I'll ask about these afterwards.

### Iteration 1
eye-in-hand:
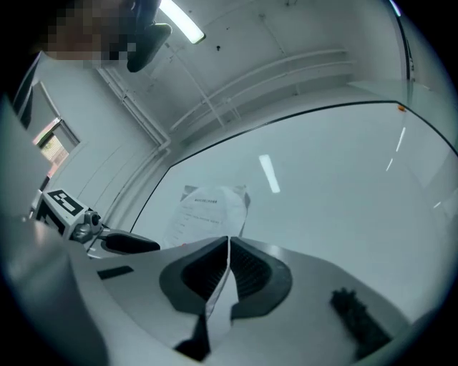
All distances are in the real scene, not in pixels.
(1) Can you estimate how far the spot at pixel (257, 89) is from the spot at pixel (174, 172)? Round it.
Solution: 179 centimeters
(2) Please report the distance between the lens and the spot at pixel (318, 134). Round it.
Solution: 19 centimeters
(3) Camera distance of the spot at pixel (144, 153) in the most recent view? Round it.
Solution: 175 centimeters

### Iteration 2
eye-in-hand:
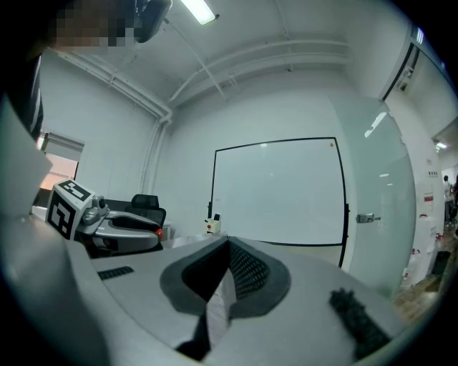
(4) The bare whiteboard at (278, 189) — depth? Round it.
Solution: 84 centimeters
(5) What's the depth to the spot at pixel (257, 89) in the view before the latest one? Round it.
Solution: 135 centimeters
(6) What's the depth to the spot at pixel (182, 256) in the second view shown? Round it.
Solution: 7 centimeters
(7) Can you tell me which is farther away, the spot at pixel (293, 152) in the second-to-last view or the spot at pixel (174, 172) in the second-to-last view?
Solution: the spot at pixel (174, 172) in the second-to-last view
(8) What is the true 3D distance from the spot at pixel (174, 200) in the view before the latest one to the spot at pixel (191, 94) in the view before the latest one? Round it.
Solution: 249 centimeters
